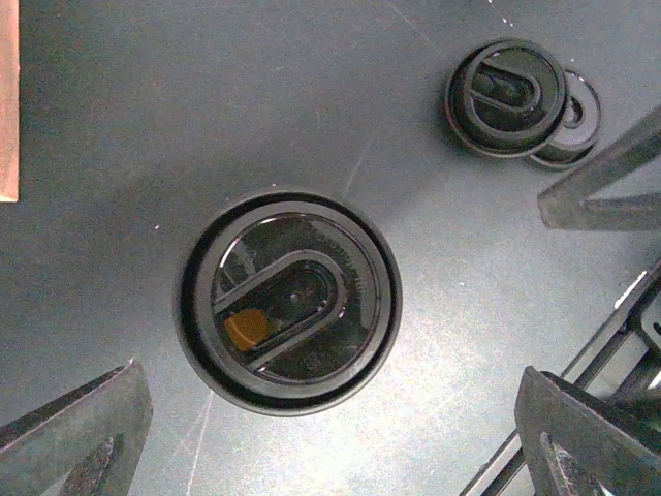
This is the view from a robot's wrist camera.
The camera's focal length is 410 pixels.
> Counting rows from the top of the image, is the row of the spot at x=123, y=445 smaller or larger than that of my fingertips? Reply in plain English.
The row number is larger for the spot at x=123, y=445.
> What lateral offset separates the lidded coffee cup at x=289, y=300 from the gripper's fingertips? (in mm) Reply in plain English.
To be in line with the lidded coffee cup at x=289, y=300, the fingertips should slide 17 mm to the left.
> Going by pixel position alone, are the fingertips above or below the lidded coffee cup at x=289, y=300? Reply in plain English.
In the picture, the fingertips are below the lidded coffee cup at x=289, y=300.
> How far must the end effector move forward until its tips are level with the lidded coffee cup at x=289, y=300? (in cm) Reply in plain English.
The lidded coffee cup at x=289, y=300 lies ahead of the gripper tips, along the gripper axis, by 5.4 cm.
